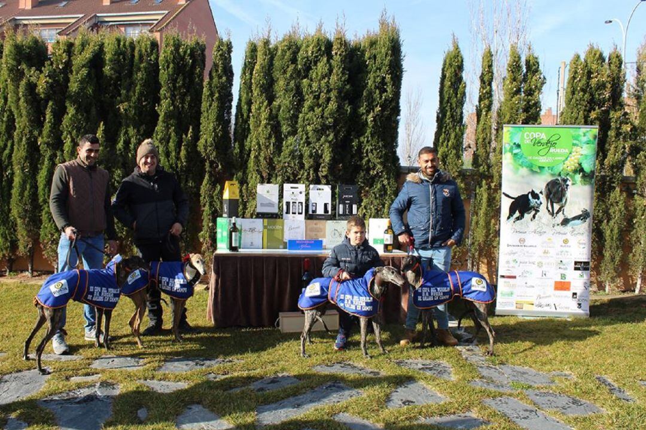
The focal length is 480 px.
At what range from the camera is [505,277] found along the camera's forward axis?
19.1 feet

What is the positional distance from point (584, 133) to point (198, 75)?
521cm

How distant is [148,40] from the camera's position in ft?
22.9

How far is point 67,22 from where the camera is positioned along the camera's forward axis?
24.9 metres

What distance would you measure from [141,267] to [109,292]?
14.9 inches

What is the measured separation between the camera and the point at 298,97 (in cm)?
683

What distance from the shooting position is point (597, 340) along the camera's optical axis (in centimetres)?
485

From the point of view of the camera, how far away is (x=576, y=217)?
5.75 meters

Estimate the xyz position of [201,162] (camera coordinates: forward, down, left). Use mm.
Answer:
(7047, -766, 1793)

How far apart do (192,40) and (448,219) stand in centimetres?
473

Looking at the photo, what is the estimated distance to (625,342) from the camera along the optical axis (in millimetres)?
4773

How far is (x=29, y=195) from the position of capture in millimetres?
6848

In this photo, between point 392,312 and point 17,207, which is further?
point 17,207

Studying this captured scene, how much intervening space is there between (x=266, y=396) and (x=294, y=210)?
2969 mm

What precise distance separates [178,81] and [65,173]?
124 inches

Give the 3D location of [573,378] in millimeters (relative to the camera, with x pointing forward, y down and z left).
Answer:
(3824, 1305, -2006)

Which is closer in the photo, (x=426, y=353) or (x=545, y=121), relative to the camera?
(x=426, y=353)

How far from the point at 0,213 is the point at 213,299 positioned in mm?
4061

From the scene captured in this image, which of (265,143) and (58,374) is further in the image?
(265,143)

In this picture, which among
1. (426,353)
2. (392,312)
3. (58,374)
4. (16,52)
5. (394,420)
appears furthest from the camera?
(16,52)

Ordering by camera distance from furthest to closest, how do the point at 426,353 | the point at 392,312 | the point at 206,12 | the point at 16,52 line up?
the point at 206,12, the point at 16,52, the point at 392,312, the point at 426,353

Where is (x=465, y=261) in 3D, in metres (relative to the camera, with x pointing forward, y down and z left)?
(7.17, 0.70, -2.13)

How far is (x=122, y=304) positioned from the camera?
605 cm
